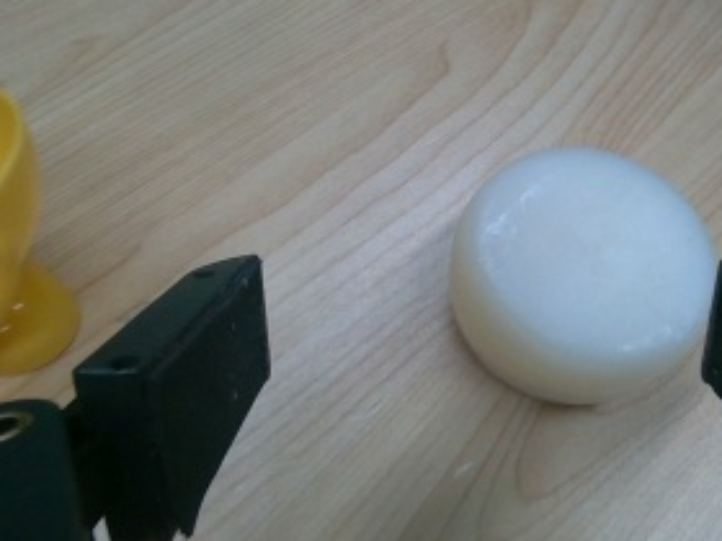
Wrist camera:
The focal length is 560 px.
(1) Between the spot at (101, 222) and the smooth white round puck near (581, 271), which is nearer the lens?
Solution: the smooth white round puck near (581, 271)
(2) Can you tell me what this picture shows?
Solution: A smooth white rounded disc sits on a light wood-grain surface between dark gripper fingers, with part of a yellow cup-like object at the left edge.
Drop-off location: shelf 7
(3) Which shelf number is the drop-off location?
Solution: The drop-off location is shelf 7.
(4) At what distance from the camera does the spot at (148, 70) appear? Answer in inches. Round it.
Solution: 9 inches
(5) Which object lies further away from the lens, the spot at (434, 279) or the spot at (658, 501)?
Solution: the spot at (434, 279)
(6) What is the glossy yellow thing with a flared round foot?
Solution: A cup-like object, possibly an egg cup
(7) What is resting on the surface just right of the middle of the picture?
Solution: It is a smooth, white, round puck-like object.
